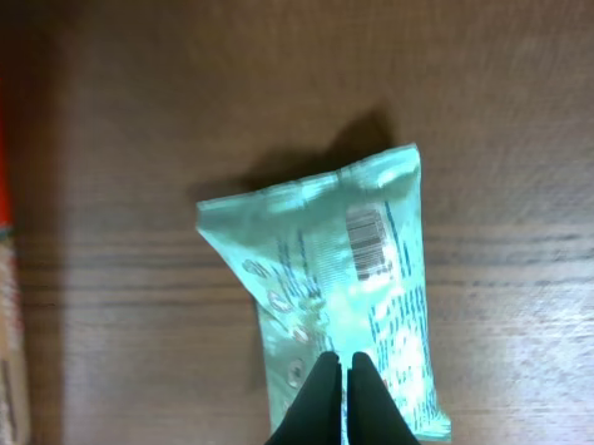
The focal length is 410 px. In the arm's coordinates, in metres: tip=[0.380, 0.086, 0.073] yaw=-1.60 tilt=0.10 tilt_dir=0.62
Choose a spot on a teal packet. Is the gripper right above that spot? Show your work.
Teal packet: pixel (313, 237)
Spot straight below the gripper: (351, 266)
Gap right in the image ≈ -0.014 m
Gap up in the image ≈ 0.010 m
Image right, in the arm's axes = (cos(yaw), sin(yaw)) = (cos(-1.60), sin(-1.60)) = (-0.029, -1.000)
Image up, in the arm's axes = (-sin(yaw), cos(yaw)) = (1.000, -0.029)
Move = gap right × image right + gap up × image up = -0.014 × (-0.029, -1.000) + 0.010 × (1.000, -0.029) = (0.010, 0.014) m
Goal = tip + move = (0.380, 0.086) + (0.010, 0.014) = (0.390, 0.100) m
Length of the move = √(0.010² + 0.014²) = 0.017 m
Lined up (within 0.02 m)? 0.017 < 0.02, so yes
